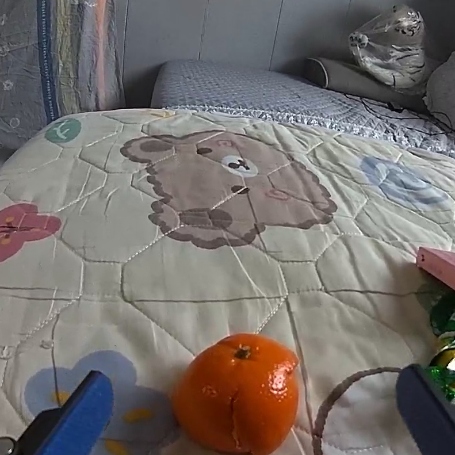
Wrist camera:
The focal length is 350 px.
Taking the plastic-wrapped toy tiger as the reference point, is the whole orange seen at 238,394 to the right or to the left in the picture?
left

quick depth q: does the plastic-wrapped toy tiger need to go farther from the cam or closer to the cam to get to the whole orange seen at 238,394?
closer

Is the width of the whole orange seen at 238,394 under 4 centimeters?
no

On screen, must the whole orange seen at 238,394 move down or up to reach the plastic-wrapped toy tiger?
up

